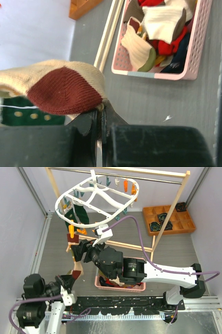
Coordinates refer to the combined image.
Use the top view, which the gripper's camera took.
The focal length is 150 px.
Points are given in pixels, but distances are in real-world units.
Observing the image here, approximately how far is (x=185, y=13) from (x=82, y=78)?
282 millimetres

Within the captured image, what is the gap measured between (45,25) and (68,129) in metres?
0.870

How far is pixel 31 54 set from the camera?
72.7cm

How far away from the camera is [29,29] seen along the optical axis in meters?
0.721

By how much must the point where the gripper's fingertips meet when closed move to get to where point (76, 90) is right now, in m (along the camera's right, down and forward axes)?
(-0.015, -0.013, -0.035)

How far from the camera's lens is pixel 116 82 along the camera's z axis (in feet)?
1.749

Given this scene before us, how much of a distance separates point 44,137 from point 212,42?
1.317 ft

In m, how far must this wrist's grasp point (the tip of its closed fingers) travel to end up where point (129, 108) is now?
0.336

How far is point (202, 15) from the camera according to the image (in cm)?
31.5

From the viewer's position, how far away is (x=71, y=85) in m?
0.116

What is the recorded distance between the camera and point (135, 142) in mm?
33

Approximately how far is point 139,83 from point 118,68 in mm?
79

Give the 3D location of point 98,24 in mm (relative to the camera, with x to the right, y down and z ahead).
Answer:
(-59, -268, 681)

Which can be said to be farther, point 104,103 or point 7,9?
point 7,9

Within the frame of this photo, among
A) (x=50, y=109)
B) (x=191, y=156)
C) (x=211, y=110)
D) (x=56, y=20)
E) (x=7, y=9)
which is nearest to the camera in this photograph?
(x=191, y=156)

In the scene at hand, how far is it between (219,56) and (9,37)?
79.3 centimetres

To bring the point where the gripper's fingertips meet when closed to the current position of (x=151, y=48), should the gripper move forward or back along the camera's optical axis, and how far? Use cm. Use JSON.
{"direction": "forward", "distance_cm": 20.1}

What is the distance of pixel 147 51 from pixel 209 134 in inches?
8.57

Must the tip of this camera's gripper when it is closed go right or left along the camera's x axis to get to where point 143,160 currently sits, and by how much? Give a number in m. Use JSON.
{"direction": "right", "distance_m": 0.018}

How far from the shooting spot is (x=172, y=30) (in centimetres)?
33.4

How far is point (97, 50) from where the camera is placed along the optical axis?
0.655 m

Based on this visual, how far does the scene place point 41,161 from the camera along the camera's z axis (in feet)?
0.095

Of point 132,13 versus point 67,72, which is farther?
point 132,13

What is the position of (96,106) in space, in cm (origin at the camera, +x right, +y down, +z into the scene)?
(-1.1, 1.7, 11.6)

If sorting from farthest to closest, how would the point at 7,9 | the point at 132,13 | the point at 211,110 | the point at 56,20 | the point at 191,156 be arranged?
1. the point at 56,20
2. the point at 7,9
3. the point at 132,13
4. the point at 211,110
5. the point at 191,156

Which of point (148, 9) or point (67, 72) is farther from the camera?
point (148, 9)

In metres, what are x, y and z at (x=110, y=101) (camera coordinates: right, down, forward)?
(-0.002, 0.065, 0.538)
